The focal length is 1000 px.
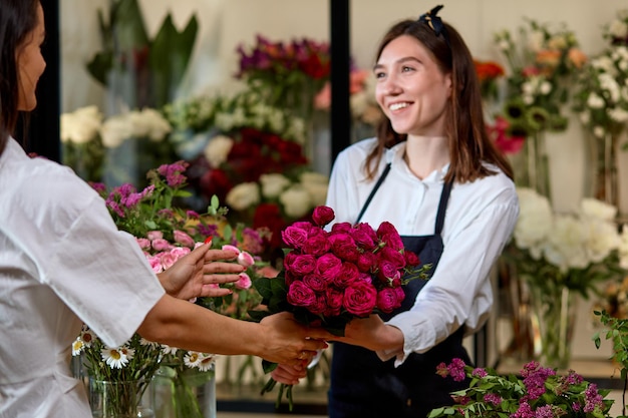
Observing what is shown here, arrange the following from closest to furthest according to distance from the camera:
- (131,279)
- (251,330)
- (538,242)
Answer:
(131,279)
(251,330)
(538,242)

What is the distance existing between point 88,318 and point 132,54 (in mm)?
3050

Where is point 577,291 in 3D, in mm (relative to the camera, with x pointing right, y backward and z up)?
(1107, -4207, -346)

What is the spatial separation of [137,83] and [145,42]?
0.18m

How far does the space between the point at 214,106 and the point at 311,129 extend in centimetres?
45

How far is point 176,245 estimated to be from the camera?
2.09m

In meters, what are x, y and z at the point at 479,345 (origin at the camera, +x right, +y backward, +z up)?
(0.69, -4.19, -0.57)

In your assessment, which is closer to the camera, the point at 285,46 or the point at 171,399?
the point at 171,399

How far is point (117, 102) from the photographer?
14.4ft

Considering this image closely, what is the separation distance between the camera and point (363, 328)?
7.07 ft

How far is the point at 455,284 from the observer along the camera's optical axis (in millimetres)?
2416

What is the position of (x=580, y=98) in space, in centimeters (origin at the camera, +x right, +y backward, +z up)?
(116, -436, 48)

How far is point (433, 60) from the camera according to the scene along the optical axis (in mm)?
2637

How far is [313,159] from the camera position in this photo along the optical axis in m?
4.23

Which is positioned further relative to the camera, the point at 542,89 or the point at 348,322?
the point at 542,89

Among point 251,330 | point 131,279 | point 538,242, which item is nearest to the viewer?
point 131,279

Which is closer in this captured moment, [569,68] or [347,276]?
[347,276]

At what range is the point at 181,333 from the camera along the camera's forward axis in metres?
1.63

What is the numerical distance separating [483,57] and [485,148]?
178 centimetres

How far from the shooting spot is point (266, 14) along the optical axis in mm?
4289

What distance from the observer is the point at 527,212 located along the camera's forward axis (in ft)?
13.6

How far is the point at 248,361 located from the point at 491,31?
1.76 metres

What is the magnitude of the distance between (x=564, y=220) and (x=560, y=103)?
0.58m
